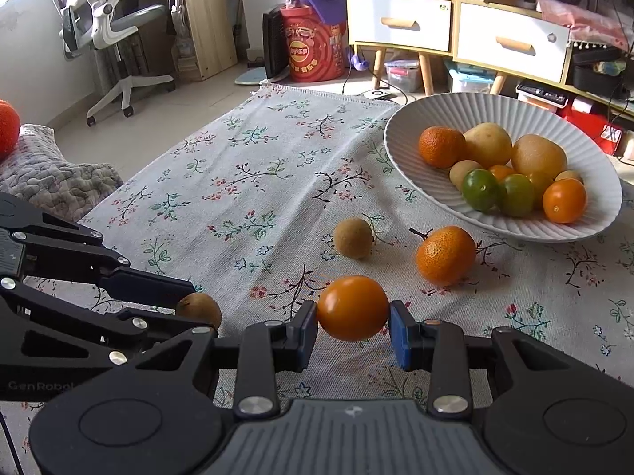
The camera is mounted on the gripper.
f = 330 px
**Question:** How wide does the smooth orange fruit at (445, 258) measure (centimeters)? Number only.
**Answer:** 3.1

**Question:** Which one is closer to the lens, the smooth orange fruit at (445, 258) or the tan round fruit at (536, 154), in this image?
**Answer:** smooth orange fruit

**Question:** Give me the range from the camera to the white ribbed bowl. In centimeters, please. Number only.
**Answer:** 30.5

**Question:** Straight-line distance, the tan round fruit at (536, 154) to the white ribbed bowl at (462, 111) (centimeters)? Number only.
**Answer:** 10.5

